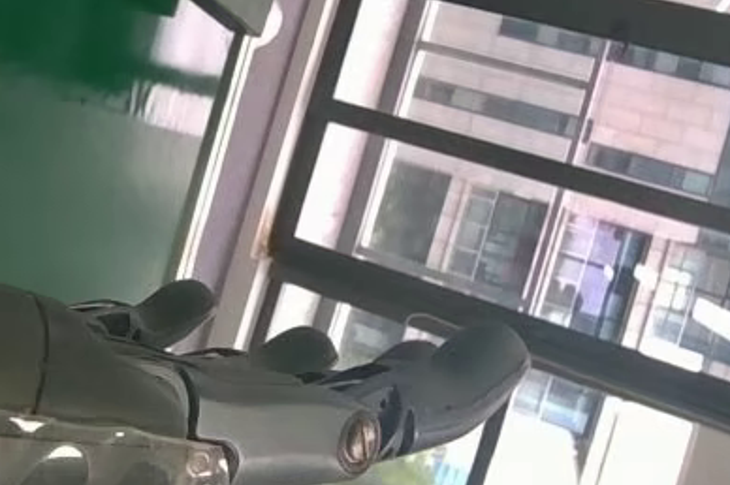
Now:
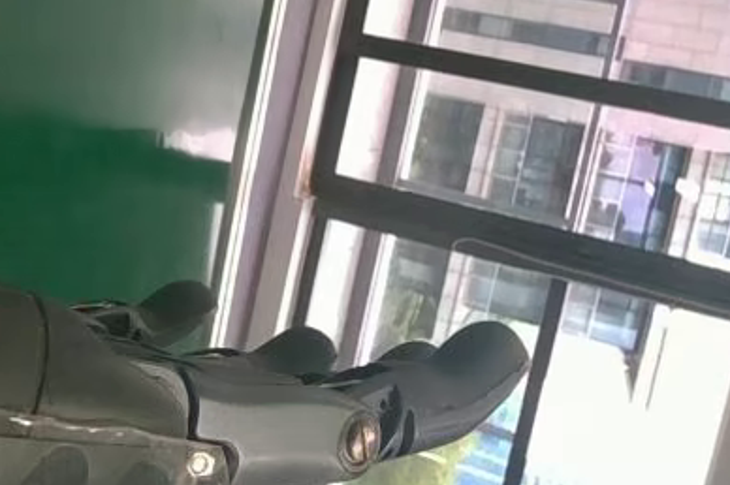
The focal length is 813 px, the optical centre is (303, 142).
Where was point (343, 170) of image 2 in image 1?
[302, 233]
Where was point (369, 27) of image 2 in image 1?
[340, 92]
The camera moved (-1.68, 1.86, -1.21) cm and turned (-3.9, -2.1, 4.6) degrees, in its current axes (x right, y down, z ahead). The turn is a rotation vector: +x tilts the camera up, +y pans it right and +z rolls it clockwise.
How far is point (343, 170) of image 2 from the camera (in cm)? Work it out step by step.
In image 1: (302, 233)
Lens distortion: small
Corrected for the turn = (302, 233) rotated by (3.9, 2.1, -4.6) degrees = (337, 176)
Disparity in x = 337 − 343 = -6 px, too small to triangulate
Estimated depth ≈ 260.5 cm
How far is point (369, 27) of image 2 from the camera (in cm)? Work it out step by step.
In image 1: (340, 92)
Lens distortion: small
Corrected for the turn = (340, 92) rotated by (3.9, 2.1, -4.6) degrees = (364, 32)
Disparity in x = 364 − 369 = -5 px, too small to triangulate
Estimated depth ≈ 258.6 cm
